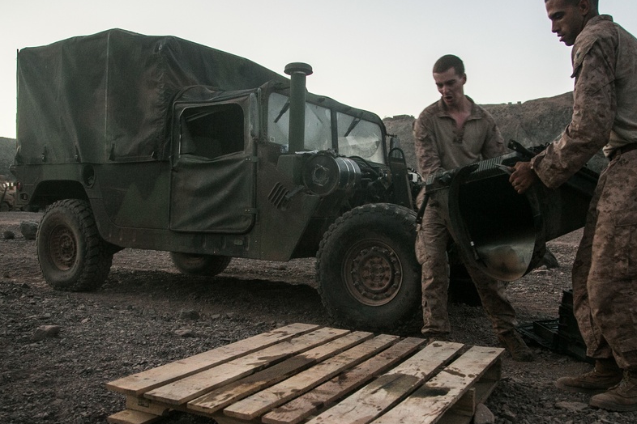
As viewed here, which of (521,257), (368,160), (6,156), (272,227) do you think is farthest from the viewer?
(6,156)

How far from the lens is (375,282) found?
4.05m

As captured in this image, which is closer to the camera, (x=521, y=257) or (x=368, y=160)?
(x=521, y=257)

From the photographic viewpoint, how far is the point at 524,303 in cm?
519

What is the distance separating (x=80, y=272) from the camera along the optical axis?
574cm

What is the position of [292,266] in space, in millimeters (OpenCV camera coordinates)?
(-342, 719, 7727)

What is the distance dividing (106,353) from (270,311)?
1.59 meters

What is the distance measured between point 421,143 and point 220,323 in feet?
6.58

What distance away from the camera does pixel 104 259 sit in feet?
19.1

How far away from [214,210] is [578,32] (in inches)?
121

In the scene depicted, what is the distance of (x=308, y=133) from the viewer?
497 cm

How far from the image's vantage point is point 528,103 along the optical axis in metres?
29.8

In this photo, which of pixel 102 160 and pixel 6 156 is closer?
pixel 102 160

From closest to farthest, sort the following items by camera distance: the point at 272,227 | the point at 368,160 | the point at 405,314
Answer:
the point at 405,314 → the point at 272,227 → the point at 368,160

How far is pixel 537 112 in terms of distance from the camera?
27905 mm

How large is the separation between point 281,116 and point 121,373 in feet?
8.14

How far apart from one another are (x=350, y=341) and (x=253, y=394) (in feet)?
3.10

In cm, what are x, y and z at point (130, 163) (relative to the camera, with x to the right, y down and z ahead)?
(-170, -43, 546)

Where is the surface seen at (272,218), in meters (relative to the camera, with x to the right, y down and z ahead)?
(-0.35, 0.05, 4.58)

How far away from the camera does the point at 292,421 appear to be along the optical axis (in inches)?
80.4

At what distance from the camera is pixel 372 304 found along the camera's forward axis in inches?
158

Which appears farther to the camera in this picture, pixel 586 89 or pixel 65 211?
pixel 65 211

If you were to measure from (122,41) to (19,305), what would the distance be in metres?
2.53
